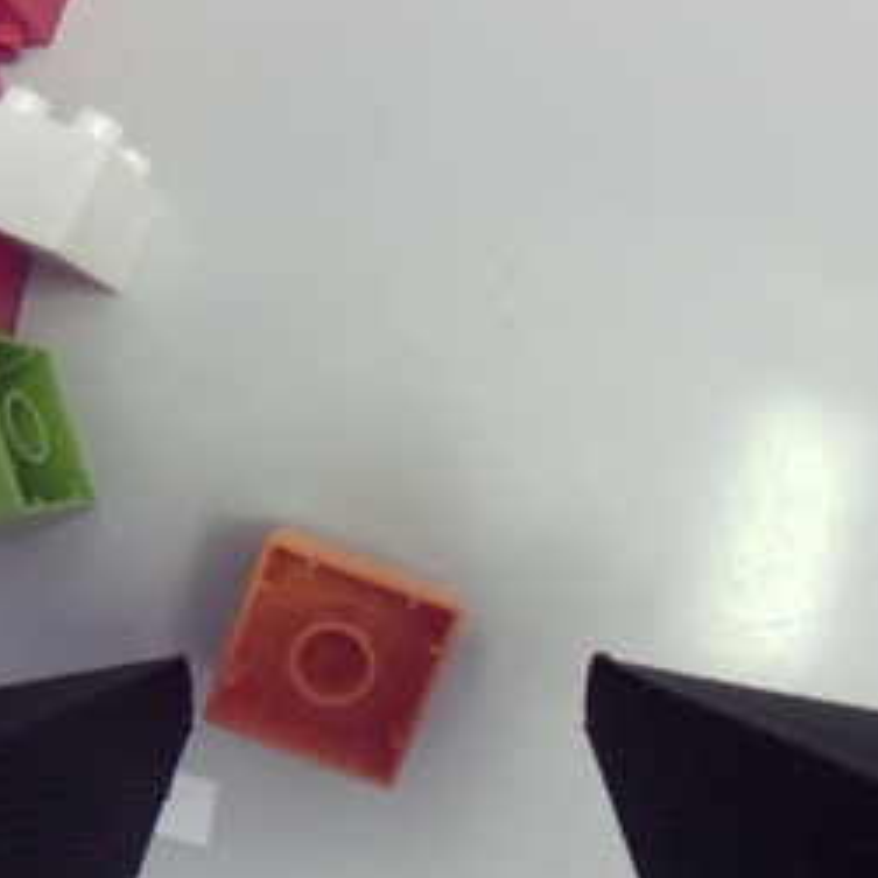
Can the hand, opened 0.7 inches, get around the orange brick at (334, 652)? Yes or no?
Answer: No.
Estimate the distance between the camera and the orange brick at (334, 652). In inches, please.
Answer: Around 4.7 inches.
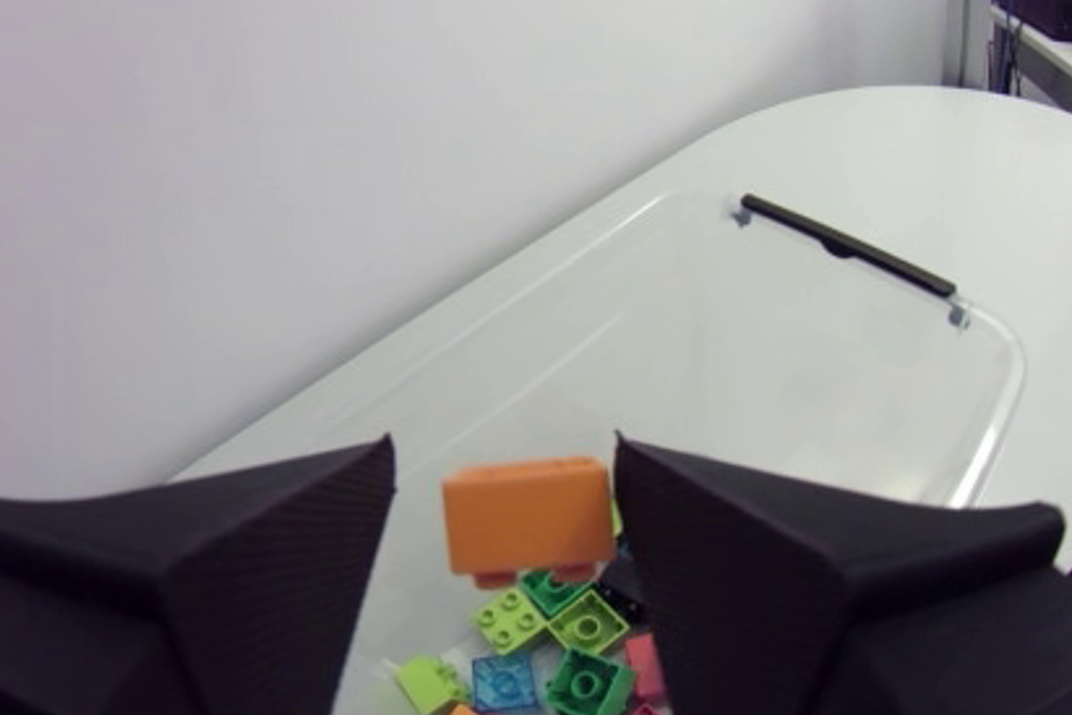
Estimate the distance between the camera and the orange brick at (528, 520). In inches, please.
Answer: Around 3.9 inches.
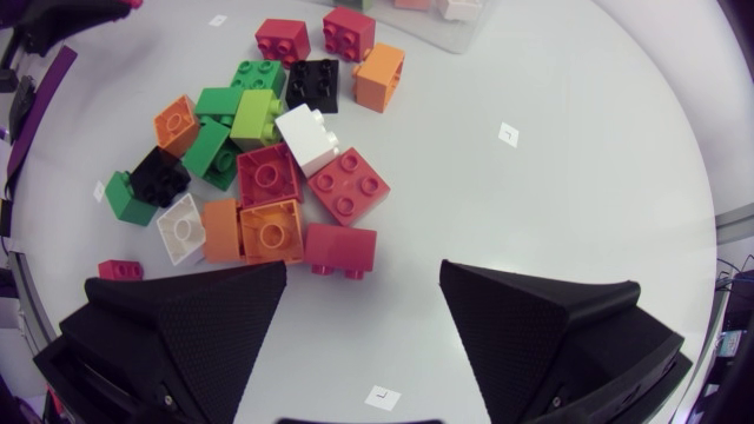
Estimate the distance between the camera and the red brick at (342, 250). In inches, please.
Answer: Around 4.7 inches.
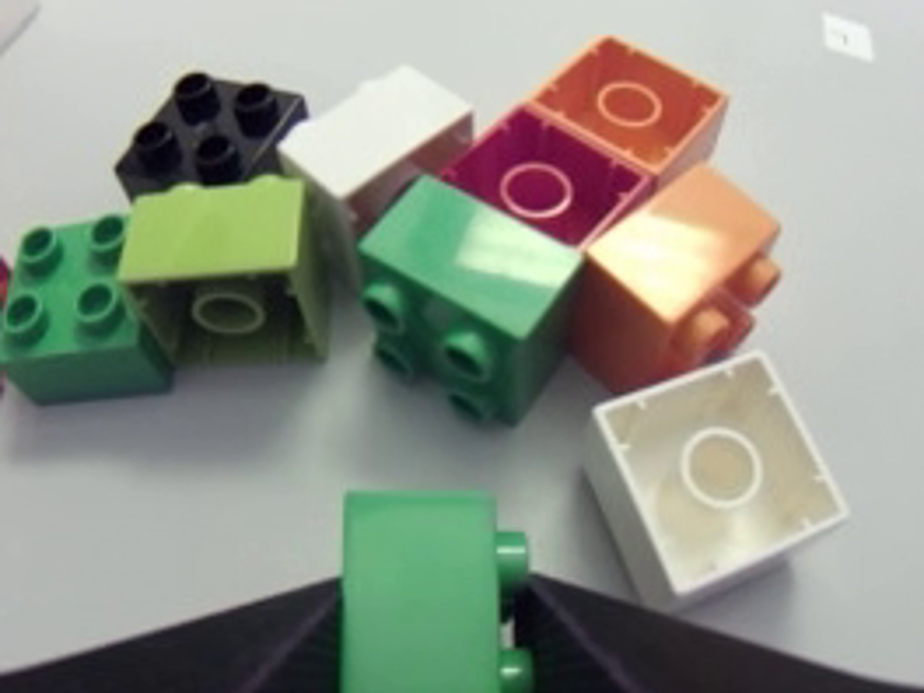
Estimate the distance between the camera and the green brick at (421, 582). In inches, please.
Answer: Around 3.8 inches.
